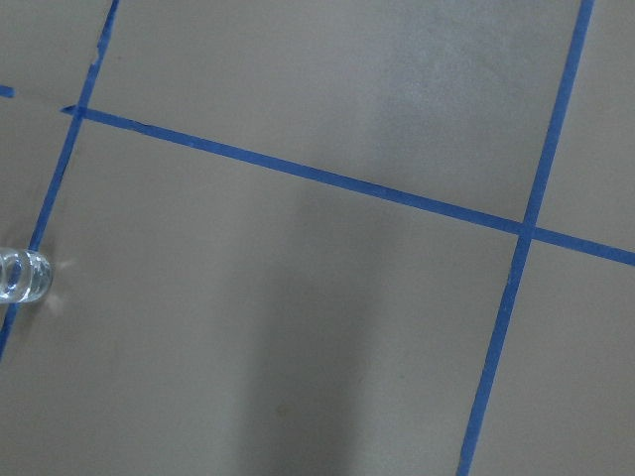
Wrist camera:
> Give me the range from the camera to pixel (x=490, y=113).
379 mm
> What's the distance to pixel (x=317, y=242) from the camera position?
385 mm
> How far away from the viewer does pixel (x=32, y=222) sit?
415 mm
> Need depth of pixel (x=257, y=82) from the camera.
403 mm
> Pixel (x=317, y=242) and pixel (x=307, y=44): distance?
175 mm
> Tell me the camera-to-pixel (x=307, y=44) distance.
401 mm
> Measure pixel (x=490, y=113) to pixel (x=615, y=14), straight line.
131 mm
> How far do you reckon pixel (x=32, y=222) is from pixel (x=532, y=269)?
434 mm
